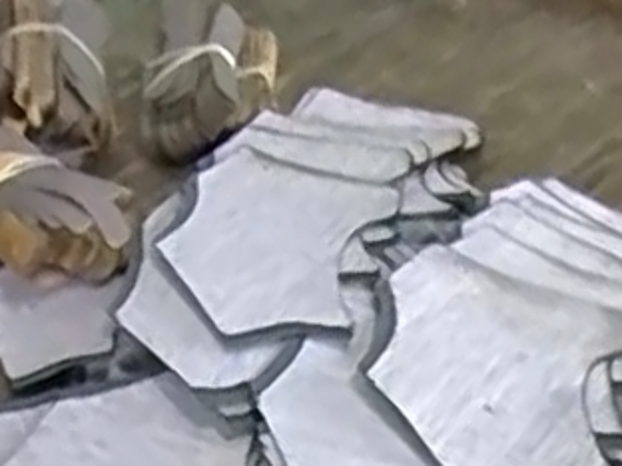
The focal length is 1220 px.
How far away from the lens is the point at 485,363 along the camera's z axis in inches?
18.21

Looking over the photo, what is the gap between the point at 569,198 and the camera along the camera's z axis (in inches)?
23.40

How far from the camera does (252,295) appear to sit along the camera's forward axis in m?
0.51

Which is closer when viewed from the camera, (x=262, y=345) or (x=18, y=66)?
(x=262, y=345)

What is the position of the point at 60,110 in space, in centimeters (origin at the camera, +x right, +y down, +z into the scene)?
(-12.6, -6.2, 62.2)

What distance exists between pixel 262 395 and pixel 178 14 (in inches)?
11.02

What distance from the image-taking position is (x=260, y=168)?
0.58 m

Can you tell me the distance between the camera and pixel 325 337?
49.1 centimetres

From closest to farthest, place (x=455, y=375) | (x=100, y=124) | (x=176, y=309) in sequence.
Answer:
(x=455, y=375) → (x=176, y=309) → (x=100, y=124)

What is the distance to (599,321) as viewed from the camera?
475mm

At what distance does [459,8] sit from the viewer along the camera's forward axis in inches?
29.50

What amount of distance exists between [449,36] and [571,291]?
0.27 meters

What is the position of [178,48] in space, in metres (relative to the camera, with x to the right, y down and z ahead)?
(-0.071, -0.099, 0.660)

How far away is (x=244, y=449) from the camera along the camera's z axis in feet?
1.55

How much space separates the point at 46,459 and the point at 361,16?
1.249ft

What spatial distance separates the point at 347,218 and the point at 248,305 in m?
0.07

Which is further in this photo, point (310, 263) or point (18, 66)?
point (18, 66)

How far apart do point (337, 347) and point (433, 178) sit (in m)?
0.14

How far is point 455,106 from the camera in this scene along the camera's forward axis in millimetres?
682

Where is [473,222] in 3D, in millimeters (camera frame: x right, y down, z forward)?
(74, -5, 553)

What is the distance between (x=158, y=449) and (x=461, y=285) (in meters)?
0.14

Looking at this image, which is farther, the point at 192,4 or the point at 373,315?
the point at 192,4

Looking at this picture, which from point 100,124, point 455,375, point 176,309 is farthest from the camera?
point 100,124
